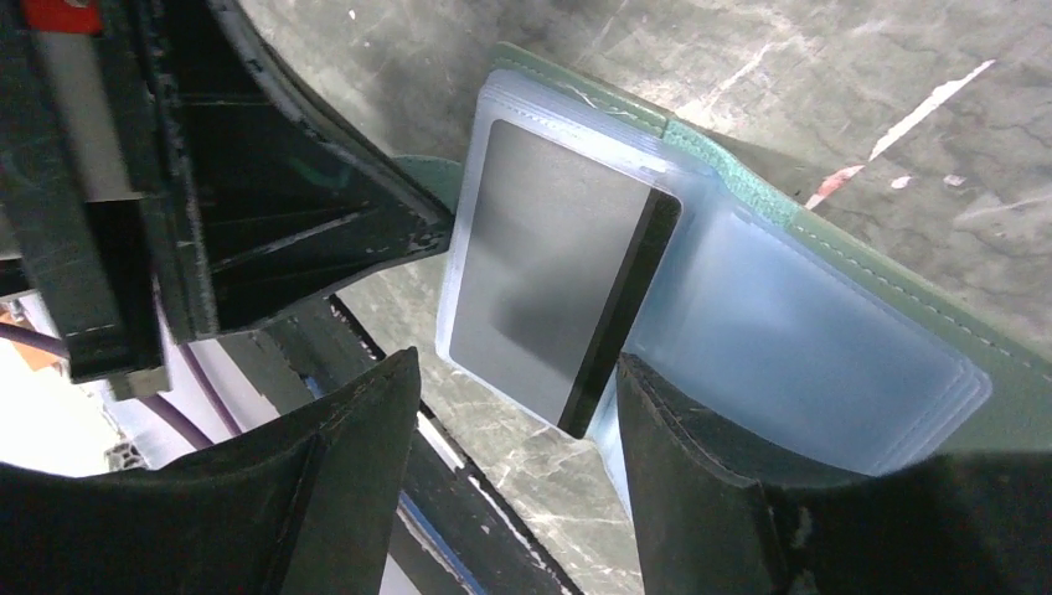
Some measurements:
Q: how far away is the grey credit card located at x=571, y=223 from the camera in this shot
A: Around 139 millimetres.
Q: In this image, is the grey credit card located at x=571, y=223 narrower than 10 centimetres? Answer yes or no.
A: Yes
